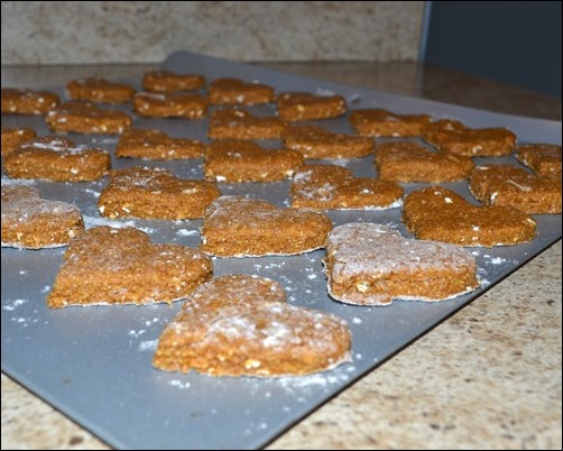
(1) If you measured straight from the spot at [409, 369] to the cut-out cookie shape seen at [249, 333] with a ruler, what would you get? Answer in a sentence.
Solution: The spot at [409, 369] and the cut-out cookie shape seen at [249, 333] are 5cm apart.
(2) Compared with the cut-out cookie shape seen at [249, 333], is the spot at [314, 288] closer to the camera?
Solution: no
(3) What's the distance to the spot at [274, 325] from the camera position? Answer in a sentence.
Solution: The spot at [274, 325] is at a depth of 38cm.
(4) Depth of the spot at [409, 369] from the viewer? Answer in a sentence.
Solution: The spot at [409, 369] appears at a camera distance of 39cm.
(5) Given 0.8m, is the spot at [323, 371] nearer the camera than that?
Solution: yes
